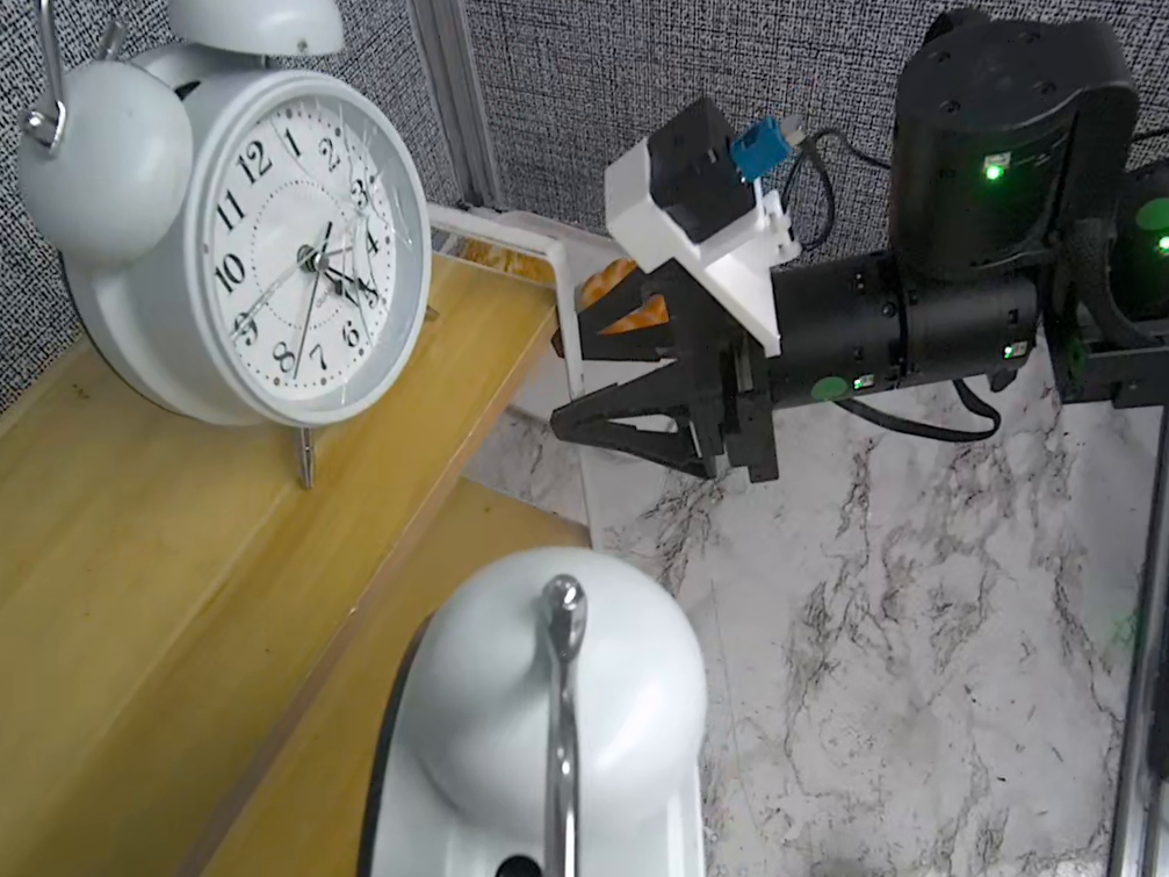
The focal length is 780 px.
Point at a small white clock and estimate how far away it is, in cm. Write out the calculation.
Position in the image: (221, 184)
Endpoints: (55, 243), (357, 92)
Span in the image = sqrt((357 - 55)**2 + (243 - 92)**2) = 338 px
True span ~ 10.0 cm
Depth = focal length * true span / span in the image = 780 * 10.0 / 338 = 23.1 cm
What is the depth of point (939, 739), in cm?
54.0
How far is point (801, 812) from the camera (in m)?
0.526
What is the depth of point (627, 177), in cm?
28.1
